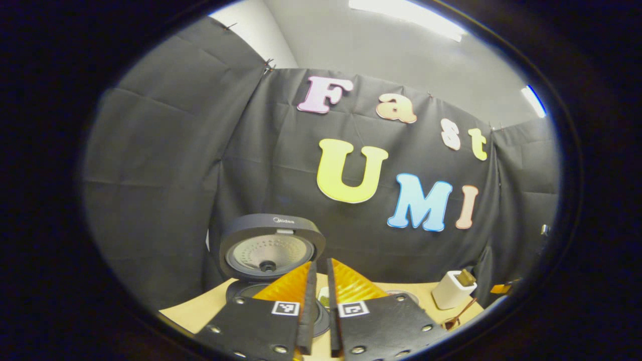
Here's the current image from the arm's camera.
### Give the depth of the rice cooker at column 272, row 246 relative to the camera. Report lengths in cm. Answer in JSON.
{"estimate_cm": 34.7}

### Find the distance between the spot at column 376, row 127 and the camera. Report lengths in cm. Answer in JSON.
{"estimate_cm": 85.4}

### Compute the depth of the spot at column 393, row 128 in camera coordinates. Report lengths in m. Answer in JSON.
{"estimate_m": 0.843}

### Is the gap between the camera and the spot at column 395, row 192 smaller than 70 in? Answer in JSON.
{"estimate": true}

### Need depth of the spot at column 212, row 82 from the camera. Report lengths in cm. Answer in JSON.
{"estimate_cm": 58.3}

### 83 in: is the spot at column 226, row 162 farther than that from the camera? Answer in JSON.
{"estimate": false}

